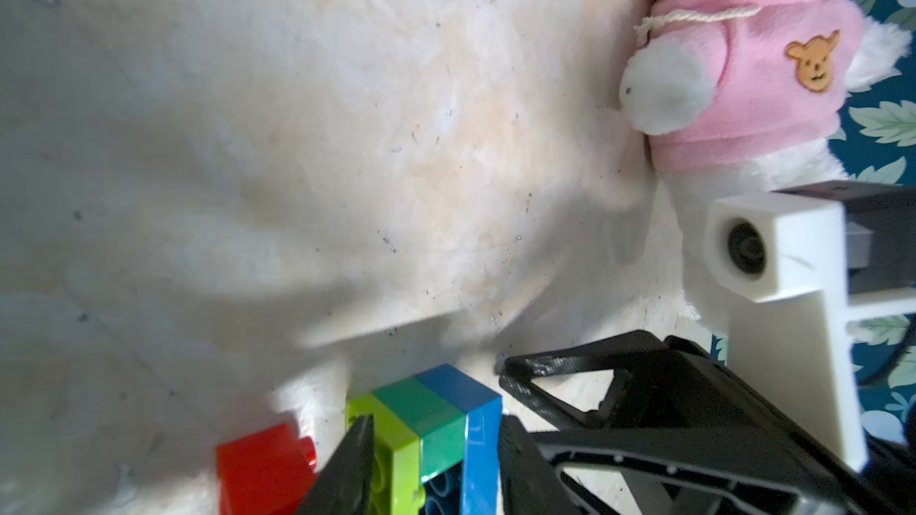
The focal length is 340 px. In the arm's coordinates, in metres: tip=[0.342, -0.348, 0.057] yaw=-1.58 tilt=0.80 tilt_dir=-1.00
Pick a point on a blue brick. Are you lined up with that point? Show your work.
Blue brick: pixel (479, 455)
Spot straight below the gripper: (373, 382)
Gap right in the picture ≈ 0.025 m
Gap up in the picture ≈ -0.023 m
Picture right, in the arm's axes = (cos(yaw), sin(yaw)) = (cos(-1.58), sin(-1.58)) = (-0.009, -1.000)
Picture up, in the arm's axes = (-sin(yaw), cos(yaw)) = (1.000, -0.009)
Move = gap right * picture right + gap up * picture up = 0.025 * (-0.009, -1.000) + (-0.023) * (1.000, -0.009) = (-0.023, -0.025) m
Target = tip + move = (0.342, -0.348) + (-0.023, -0.025) = (0.319, -0.373) m
Length of the move = sqrt((-0.023)^2 + (-0.025)^2) = 0.034 m
Lined up (within 0.02 m)? 0.034 >= 0.02, so no
